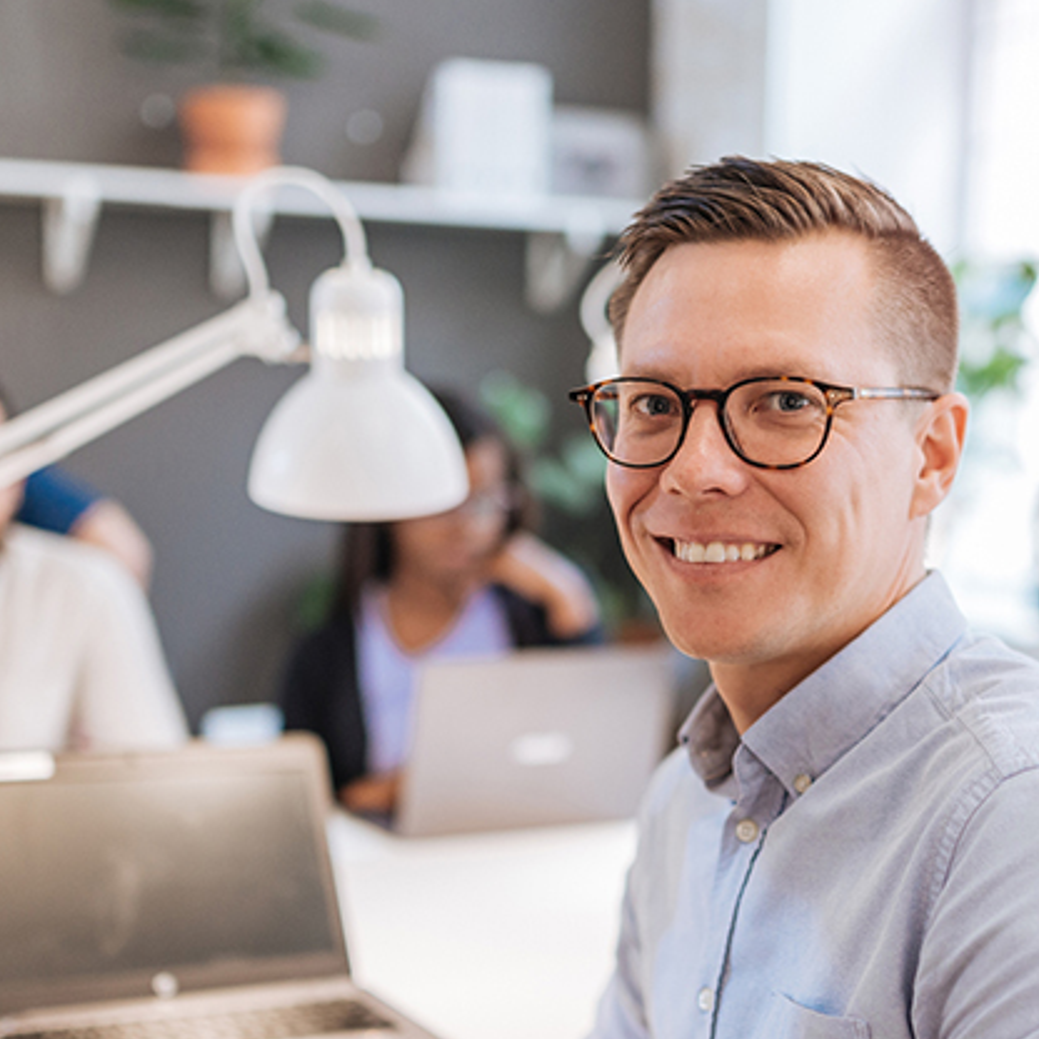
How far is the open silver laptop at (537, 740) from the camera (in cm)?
249.8
